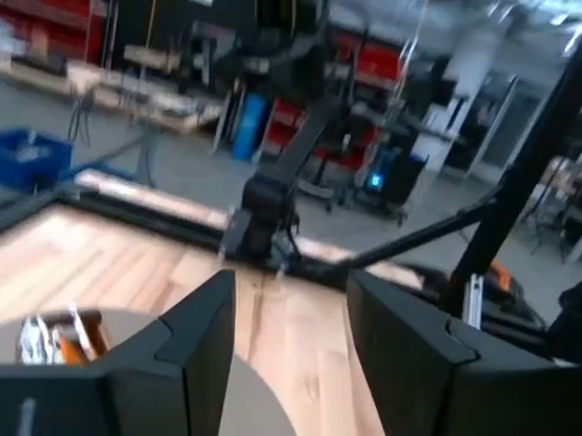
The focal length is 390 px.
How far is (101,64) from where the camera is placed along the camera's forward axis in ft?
12.984

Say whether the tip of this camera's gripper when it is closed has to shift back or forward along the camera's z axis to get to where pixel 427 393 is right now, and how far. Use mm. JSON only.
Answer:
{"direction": "back", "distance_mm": 42}

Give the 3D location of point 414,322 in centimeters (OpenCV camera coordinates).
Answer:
(2.2, 1.9, 7.3)

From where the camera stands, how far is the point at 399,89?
4.018 metres

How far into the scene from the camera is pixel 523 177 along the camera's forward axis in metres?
0.626

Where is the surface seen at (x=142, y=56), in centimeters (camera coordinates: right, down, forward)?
(-152.2, -165.7, 389.7)

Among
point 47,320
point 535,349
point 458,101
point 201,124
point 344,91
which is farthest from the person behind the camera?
point 458,101

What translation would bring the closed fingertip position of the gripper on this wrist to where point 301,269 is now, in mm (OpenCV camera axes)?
(16, 71, 584)

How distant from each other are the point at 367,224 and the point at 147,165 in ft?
7.039

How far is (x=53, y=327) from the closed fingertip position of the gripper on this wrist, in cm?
31.7

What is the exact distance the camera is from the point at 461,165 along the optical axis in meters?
4.896

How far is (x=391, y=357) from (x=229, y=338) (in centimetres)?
3.8

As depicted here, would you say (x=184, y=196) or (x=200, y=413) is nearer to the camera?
(x=200, y=413)

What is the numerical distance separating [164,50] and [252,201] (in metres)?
4.075

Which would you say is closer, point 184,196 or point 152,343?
point 152,343

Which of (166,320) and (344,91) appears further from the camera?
(344,91)

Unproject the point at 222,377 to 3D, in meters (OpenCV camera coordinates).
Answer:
(-0.015, 0.035, 0.085)

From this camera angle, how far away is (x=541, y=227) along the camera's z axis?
183.26 inches

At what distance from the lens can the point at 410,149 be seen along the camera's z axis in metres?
3.830

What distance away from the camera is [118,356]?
0.059m

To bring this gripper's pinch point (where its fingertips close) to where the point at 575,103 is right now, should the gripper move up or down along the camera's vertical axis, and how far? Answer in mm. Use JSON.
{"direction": "up", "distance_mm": 181}

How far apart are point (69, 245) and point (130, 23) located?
4.227 meters

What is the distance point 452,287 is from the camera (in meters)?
0.710

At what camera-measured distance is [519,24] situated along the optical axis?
4.410 meters

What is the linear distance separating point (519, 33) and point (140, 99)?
14.164 feet

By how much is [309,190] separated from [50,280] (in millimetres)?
3428

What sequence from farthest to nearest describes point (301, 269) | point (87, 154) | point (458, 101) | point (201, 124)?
point (458, 101), point (87, 154), point (201, 124), point (301, 269)
